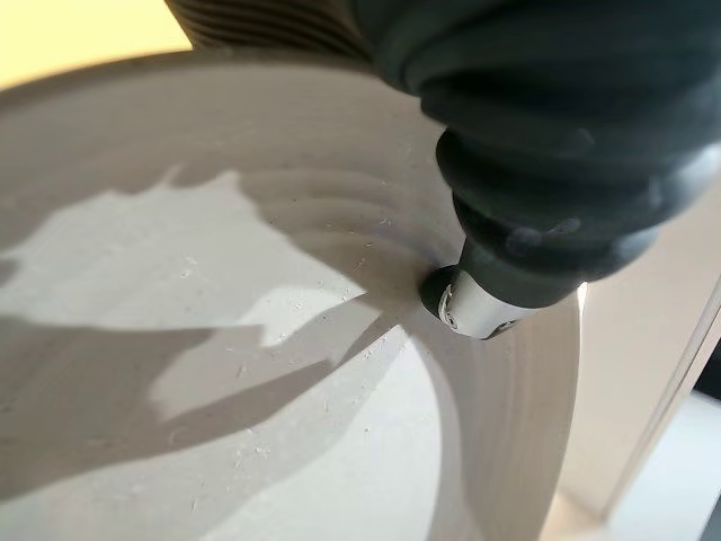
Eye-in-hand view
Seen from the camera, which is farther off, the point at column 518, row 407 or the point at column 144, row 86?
The point at column 518, row 407.

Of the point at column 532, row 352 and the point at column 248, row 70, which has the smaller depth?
The point at column 248, row 70.

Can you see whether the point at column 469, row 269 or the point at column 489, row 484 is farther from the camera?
The point at column 489, row 484.

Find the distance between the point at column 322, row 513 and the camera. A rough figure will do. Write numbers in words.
Four inches.

